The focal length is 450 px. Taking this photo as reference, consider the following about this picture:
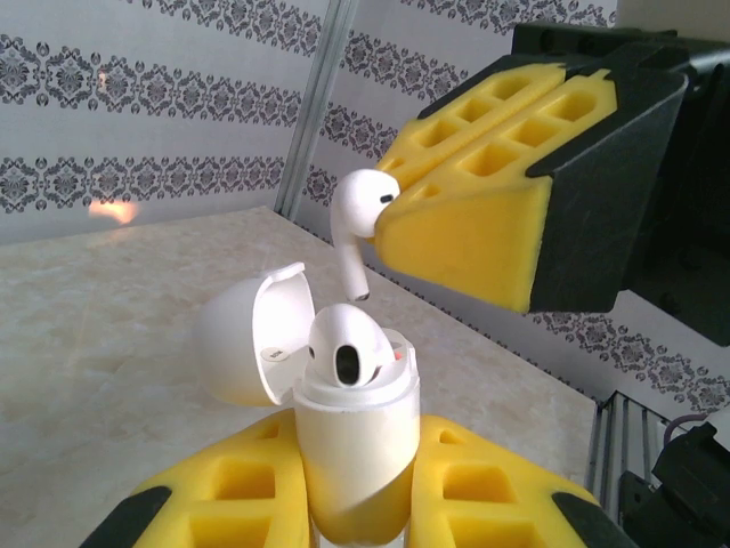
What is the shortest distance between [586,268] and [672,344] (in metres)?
0.72

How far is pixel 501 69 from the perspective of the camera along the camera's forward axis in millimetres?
129

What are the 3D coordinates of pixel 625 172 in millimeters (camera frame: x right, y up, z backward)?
(58, 23, -97)

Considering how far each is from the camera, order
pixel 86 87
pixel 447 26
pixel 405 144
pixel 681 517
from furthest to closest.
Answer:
pixel 447 26
pixel 86 87
pixel 681 517
pixel 405 144

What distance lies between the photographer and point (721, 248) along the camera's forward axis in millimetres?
110

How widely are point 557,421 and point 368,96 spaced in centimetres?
64.2

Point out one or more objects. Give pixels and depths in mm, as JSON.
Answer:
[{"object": "charging case", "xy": [355, 451], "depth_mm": 68}]

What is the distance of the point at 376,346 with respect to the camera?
7.4 cm

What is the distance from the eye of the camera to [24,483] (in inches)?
12.60

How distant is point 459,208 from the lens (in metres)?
0.10

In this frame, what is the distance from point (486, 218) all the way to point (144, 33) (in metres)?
0.65

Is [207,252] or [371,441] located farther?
[207,252]

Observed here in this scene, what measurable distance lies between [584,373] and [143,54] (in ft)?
2.72

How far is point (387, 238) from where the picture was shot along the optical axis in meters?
0.11

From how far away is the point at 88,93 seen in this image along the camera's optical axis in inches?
21.97

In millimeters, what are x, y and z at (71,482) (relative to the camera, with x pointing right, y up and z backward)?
(-214, -153, -331)

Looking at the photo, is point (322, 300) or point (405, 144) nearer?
point (405, 144)

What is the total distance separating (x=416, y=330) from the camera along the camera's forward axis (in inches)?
27.51
